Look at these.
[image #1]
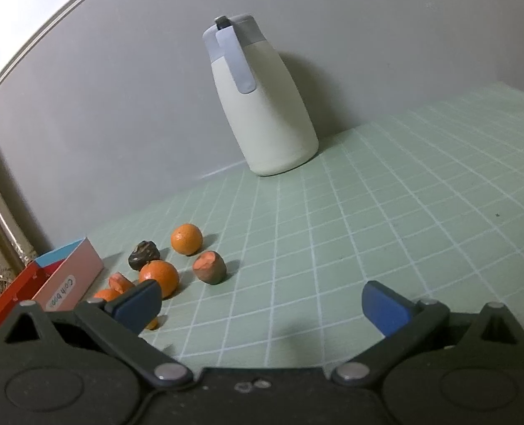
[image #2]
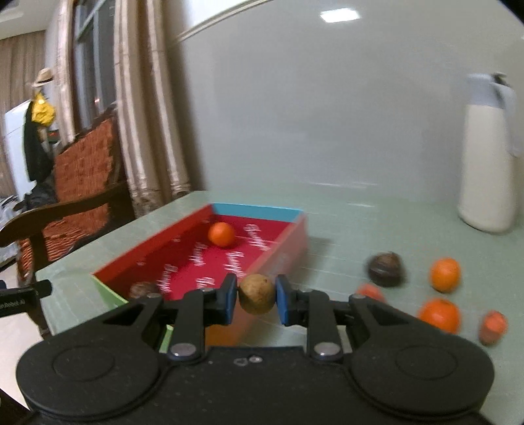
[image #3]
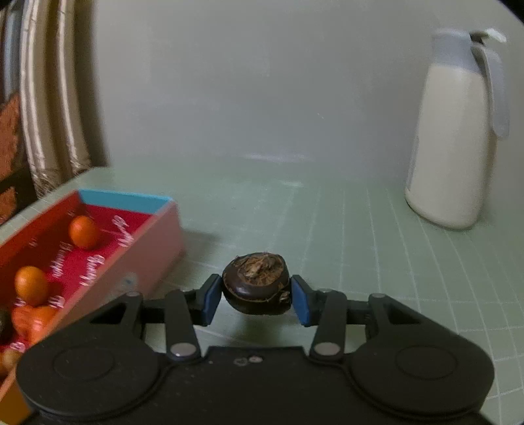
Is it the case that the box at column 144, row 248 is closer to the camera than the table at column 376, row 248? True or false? true
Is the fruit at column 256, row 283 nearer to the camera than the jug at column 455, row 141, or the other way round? the fruit
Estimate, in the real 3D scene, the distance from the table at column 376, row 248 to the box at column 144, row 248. 22.1 cm
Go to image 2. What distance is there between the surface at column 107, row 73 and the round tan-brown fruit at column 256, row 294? 171.3 cm
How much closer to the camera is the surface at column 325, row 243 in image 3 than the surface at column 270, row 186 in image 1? 21.5 cm
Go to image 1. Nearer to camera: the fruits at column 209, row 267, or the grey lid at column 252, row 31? the fruits
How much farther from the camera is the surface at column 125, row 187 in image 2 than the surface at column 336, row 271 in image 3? 56.7 cm
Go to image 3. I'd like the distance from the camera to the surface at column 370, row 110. 33.1 cm
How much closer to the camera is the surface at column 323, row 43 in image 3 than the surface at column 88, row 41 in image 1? 23.5 cm
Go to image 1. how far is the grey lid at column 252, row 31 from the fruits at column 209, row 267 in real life 35.8 cm
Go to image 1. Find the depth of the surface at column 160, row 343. 23.5 cm
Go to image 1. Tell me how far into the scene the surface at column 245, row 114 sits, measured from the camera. 45.3 cm
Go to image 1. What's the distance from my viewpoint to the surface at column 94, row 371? 5.1 cm
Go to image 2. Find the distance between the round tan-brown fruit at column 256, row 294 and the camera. 11.2 cm
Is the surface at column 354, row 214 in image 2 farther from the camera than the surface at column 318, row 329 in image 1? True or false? true
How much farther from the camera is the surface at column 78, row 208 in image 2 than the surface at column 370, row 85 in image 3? 33.5 cm
